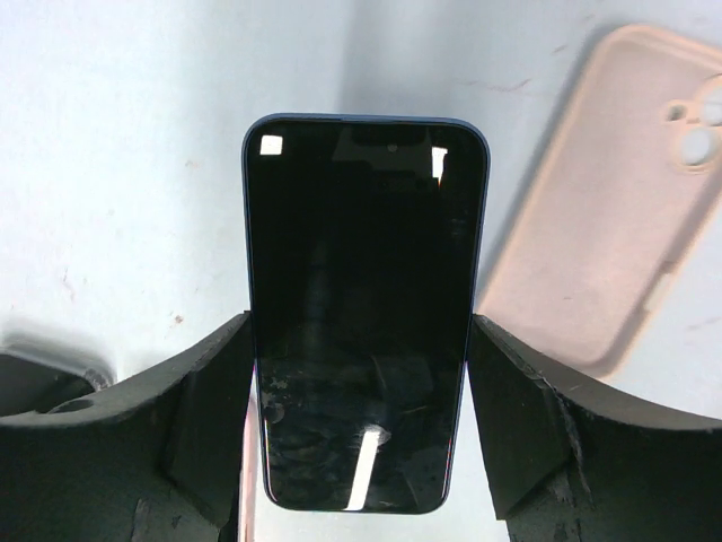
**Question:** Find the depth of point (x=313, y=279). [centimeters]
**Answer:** 13.6

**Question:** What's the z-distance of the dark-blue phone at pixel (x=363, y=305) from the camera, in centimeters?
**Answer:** 13.8

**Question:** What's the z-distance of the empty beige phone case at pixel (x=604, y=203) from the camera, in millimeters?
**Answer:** 205

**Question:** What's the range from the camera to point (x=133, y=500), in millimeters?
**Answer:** 69

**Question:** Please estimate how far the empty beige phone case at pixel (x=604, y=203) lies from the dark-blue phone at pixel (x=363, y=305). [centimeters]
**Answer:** 13.7

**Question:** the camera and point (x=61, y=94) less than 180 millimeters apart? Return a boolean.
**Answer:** false

